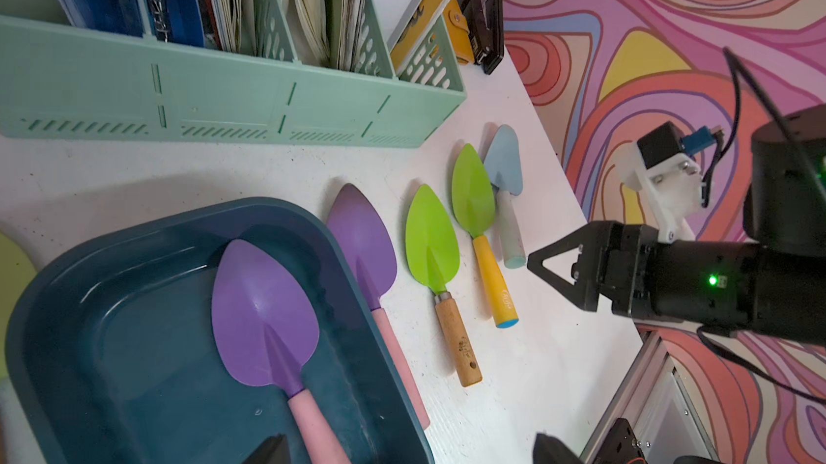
> Facing the lens head-on, would the purple shovel be off to your right or left?
right
> If the gripper moved left, as seen from its wrist camera, would that carry it toward the purple shovel?
yes
